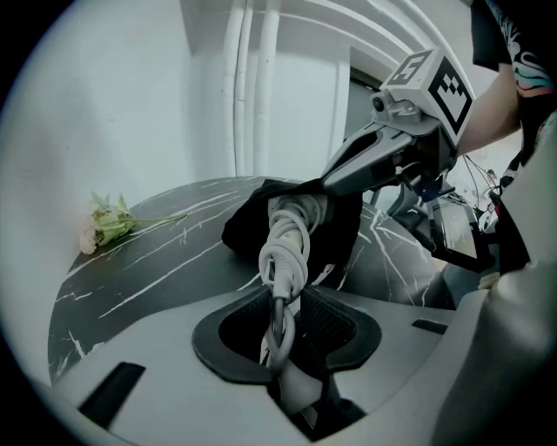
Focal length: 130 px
Prompt: Need depth of point (246,282) from the camera. I need it in centimetres. Roughly is fine. Just the number.
Response: 14

Prompt: If I'm looking through this camera, how far away is point (363,278) in centimetres? Roughly is fine. Just the number.
Response: 15

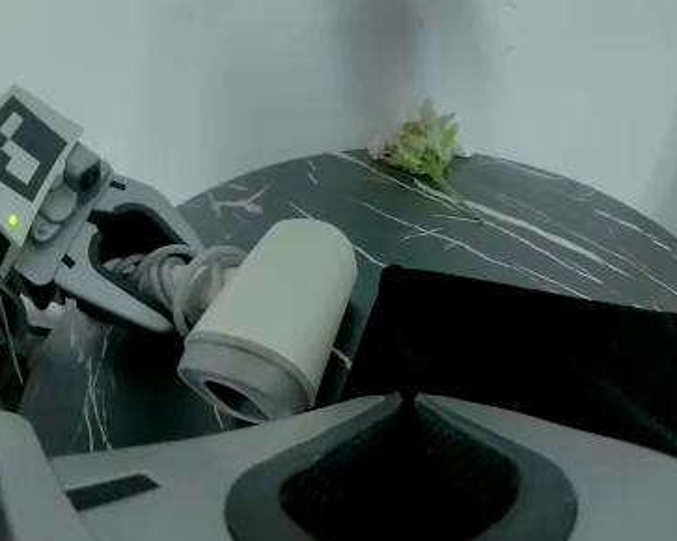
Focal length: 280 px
Prompt: Need depth of point (342,120) from the camera. I need it in centimetres. Roughly is fine. Just the number.
Response: 49

Prompt: If I'm looking through this camera, how far away is point (316,181) in centimetres? Roughly is fine. Just the number.
Response: 42

